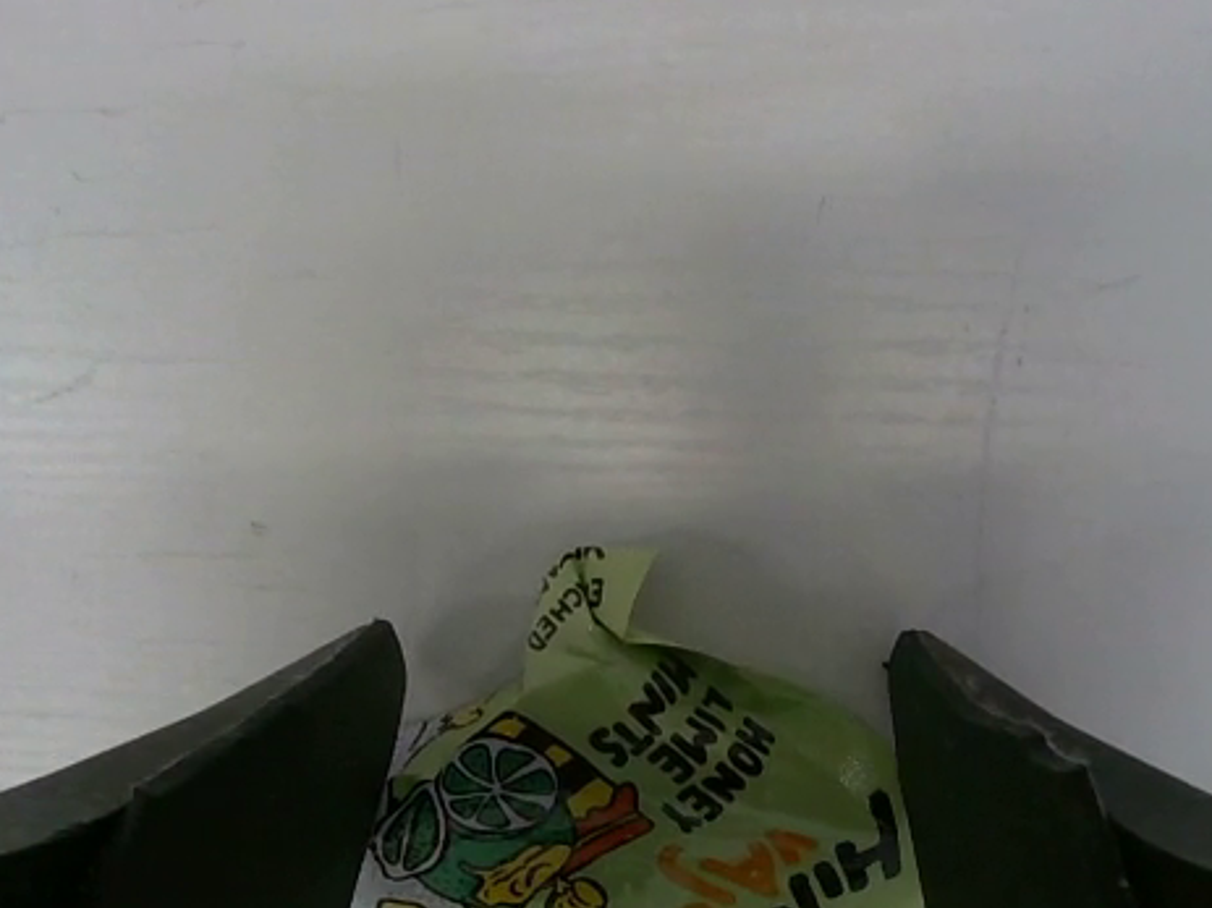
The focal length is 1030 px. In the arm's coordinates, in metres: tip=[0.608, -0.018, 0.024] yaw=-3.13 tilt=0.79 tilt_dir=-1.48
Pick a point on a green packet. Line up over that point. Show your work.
Green packet: pixel (637, 898)
Going straight down, the gripper lands at: (643, 655)
Error right in the image ≈ 0.002 m
Error up in the image ≈ -0.029 m
Image right, in the arm's axes = (cos(yaw), sin(yaw)) = (cos(-3.13), sin(-3.13)) = (-1.000, -0.012)
Image up, in the arm's axes = (-sin(yaw), cos(yaw)) = (0.012, -1.000)
Move = error right × image right + error up × image up = 0.002 × (-1.000, -0.012) + (-0.029) × (0.012, -1.000) = (-0.002, 0.029) m
Goal = tip + move = (0.608, -0.018) + (-0.002, 0.029) = (0.606, 0.011) m
Length of the move = √((-0.002)² + 0.029²) = 0.029 m
Lined up to begin with (within 0.02 m)? 0.029 ≥ 0.02, so no
